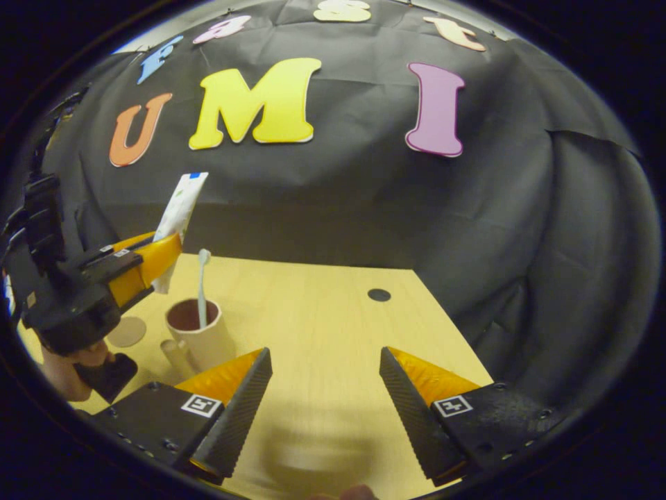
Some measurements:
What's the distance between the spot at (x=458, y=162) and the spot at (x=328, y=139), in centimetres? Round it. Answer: 32 cm
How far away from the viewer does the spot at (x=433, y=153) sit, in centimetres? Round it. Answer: 43 cm
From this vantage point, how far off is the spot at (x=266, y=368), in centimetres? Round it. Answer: 13 cm
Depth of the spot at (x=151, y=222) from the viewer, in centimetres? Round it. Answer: 52 cm
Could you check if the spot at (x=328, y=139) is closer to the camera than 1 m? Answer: yes
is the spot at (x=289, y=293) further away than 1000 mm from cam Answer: no
